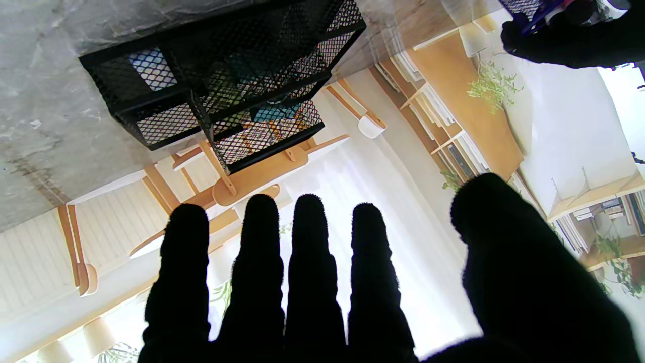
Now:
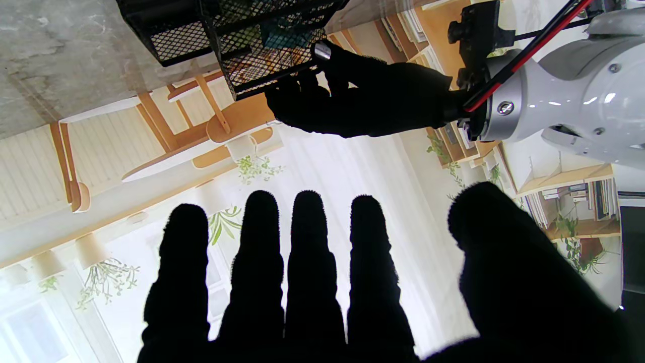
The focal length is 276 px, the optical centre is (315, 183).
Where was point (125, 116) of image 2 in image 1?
[131, 191]
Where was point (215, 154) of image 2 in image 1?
[222, 218]
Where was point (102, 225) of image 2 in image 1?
[110, 307]
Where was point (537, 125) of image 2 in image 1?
moved
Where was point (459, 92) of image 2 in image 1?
moved
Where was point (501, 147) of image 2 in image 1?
[520, 173]
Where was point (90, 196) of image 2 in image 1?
[98, 277]
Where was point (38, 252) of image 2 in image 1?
[45, 344]
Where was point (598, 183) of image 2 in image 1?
[632, 196]
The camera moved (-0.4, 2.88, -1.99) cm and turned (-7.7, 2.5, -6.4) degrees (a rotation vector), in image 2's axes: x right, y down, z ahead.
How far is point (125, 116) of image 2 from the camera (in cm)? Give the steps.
In image 1: (131, 191)
Lens distortion: small
Corrected for the turn = (131, 191) rotated by (7.7, -2.5, 6.4) degrees = (113, 131)
Shift in y = 131 − 116 = 15 px
Pixels from centre = 131 − 183 = -52 px
Depth = (focal length × move down − pixels from centre × move ahead) / shift = (276 × 2.88 − (-52) × (-1.99)) / 15 = (794.88 − 103.48) / 15 = 691.4 / 15 = 46.1 cm
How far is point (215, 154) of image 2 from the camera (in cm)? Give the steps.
In image 1: (222, 218)
Lens distortion: small
Corrected for the turn = (222, 218) rotated by (7.7, -2.5, 6.4) degrees = (208, 170)
Shift in y = 170 − 154 = 16 px
Pixels from centre = 170 − 183 = -13 px
Depth = (focal length × move down − pixels from centre × move ahead) / shift = (276 × 2.88 − (-13) × (-1.99)) / 16 = (794.88 − 25.87) / 16 = 769.01 / 16 = 48.1 cm
